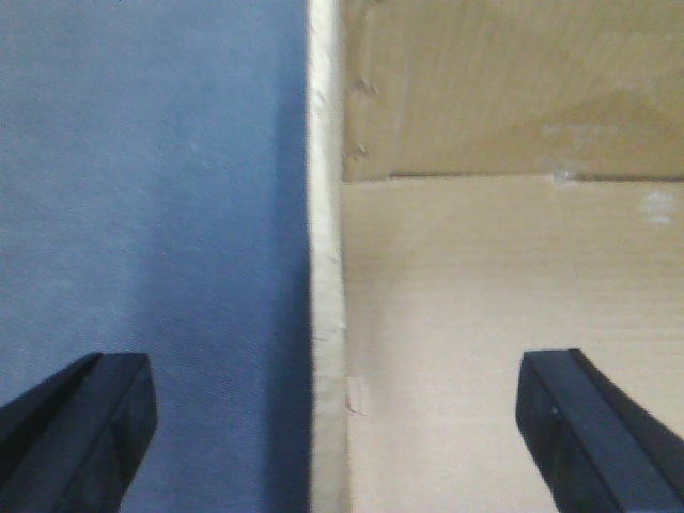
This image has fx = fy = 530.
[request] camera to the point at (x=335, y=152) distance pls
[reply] 7.6 inches, roughly.
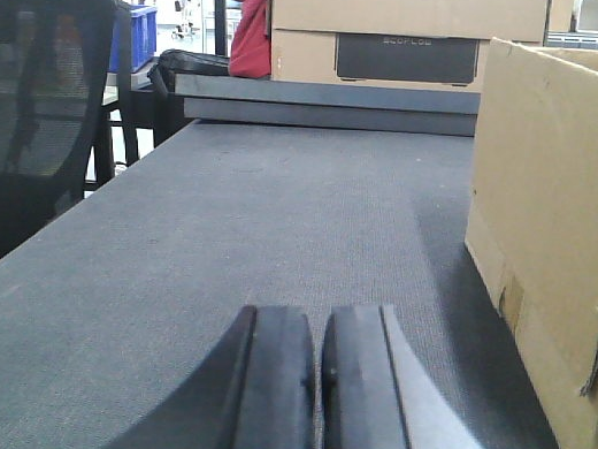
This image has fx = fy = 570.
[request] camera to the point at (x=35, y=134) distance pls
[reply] 41.9 inches, roughly.
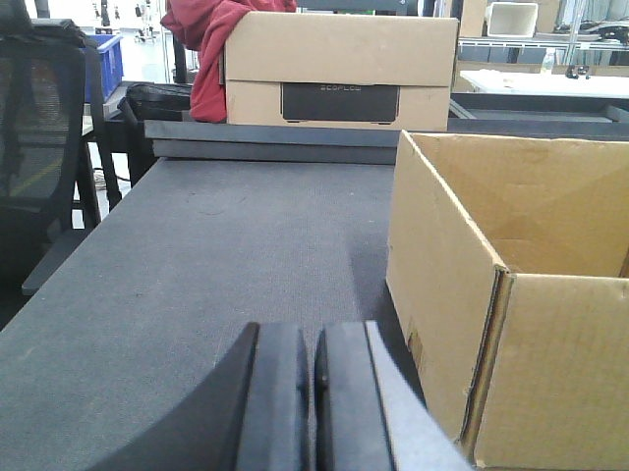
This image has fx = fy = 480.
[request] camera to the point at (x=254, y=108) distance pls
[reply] 38.5 inches, roughly.
